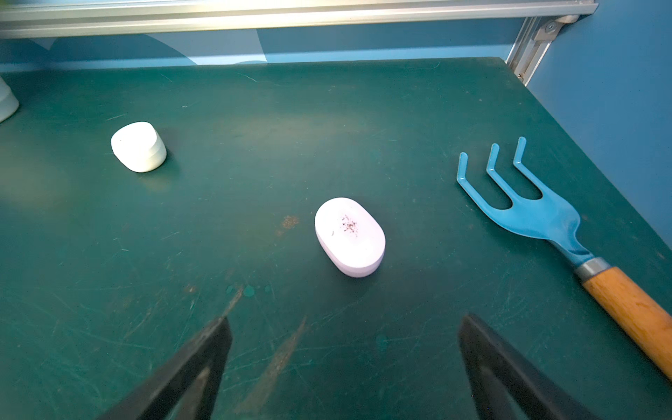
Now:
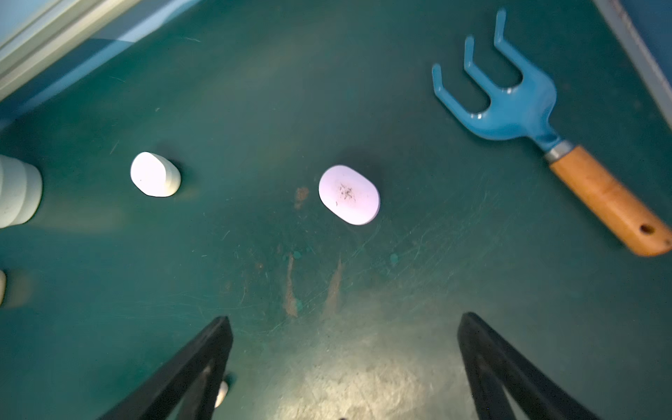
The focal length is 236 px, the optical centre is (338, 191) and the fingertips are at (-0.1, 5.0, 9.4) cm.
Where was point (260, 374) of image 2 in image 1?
out of view
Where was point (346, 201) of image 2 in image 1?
[346, 234]
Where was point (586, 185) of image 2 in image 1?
[638, 313]
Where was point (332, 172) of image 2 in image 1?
[338, 201]
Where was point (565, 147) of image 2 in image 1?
[600, 264]
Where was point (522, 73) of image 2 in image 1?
[542, 191]
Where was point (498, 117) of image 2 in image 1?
[520, 218]
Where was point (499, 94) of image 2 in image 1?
[521, 200]
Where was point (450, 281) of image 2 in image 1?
[459, 408]
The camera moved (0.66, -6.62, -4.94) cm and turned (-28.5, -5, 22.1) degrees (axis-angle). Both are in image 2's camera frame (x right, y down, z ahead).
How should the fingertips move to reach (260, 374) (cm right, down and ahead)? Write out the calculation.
In image 1: out of view, so can't triangulate
Estimated depth ≈ 23.8 cm
Right of the camera ≈ -8.0 cm
Down from the camera ≈ 17.4 cm
Offset = (right, down, depth) - fingertips = (-8.0, 17.4, 23.8) - (-0.1, 5.0, 9.4) = (-7.9, 12.4, 14.4) cm
Is that point where the fingertips would close? no
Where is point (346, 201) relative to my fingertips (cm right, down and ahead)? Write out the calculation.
In image 1: (346, 234)
Lens distortion: small
With the camera's turn undone = (346, 234) rotated by (28.5, 5, -22.1) degrees = (360, 106)
Parallax in y = 106 - 201 = -95 px
Pixels from centre = 106 - 191 = -85 px
Depth = (focal length × move down - pixels from centre × move ahead) / parallax = (236 × (-6.62) - (-85) × (-4.94)) / (-95) = (-1562.32 - 419.9) / (-95) = -1982.22 / (-95) = 20.9 cm
Right of the camera = (x - centre x) × depth / focal length = (346 - 338) × 20.9 / 236 = 0.7 cm
Down from the camera = (y - centre y) × depth / focal length = (201 - 191) × 20.9 / 236 = 0.9 cm
Offset = (right, down, depth) - fingertips = (0.7, 0.9, 20.9) - (-0.1, 5.0, 9.4) = (0.8, -4.1, 11.5) cm
Is that point where the fingertips would close? no
